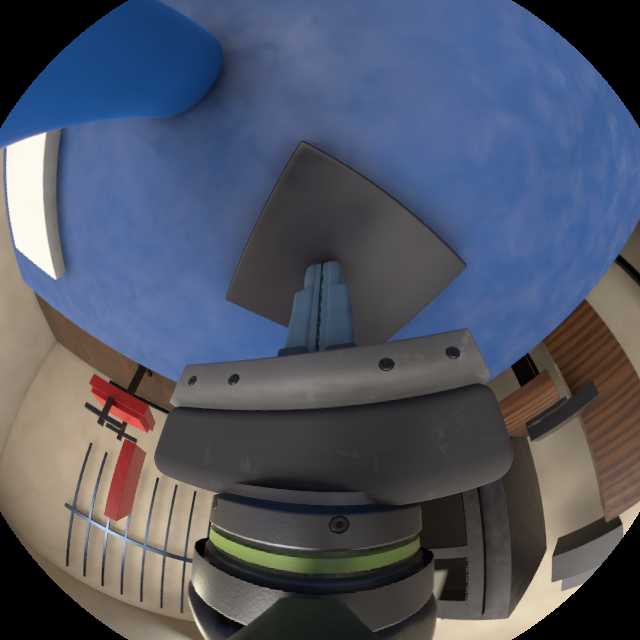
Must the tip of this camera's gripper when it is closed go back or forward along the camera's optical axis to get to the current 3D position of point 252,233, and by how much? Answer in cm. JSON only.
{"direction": "back", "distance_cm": 2.0}

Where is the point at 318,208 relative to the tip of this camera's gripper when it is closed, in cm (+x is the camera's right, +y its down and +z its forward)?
(-0.5, -3.4, -3.1)

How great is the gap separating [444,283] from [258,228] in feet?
0.449

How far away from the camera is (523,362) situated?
408mm

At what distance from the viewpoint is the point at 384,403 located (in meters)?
0.054

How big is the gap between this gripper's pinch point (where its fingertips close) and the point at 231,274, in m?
0.081

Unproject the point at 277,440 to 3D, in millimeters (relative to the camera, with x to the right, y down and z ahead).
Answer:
(-11, 31, 52)

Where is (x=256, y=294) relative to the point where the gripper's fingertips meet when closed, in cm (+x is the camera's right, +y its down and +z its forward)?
(-5.2, 1.1, 1.3)

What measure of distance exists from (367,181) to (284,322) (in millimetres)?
123

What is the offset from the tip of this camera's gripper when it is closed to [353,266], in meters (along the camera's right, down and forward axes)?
(0.018, -0.005, -0.006)

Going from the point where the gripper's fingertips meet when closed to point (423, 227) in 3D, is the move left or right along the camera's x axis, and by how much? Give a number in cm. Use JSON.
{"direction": "right", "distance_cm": 6.1}

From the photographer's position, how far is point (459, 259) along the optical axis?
0.135 m

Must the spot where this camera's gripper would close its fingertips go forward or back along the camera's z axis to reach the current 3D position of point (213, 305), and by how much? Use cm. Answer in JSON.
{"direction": "forward", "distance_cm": 4.5}

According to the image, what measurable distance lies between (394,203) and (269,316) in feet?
0.410

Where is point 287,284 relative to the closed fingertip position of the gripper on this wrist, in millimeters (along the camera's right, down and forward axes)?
(-27, 5, 6)

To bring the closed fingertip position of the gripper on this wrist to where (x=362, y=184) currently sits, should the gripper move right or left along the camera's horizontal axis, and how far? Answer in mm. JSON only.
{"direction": "right", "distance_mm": 20}

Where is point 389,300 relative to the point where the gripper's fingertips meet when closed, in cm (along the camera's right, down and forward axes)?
(4.8, 1.6, 1.2)

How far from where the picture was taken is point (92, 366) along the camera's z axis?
6.373 ft

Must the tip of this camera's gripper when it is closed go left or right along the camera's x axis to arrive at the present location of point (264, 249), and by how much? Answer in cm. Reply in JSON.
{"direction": "left", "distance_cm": 4.1}

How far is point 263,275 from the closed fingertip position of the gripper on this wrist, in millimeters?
44
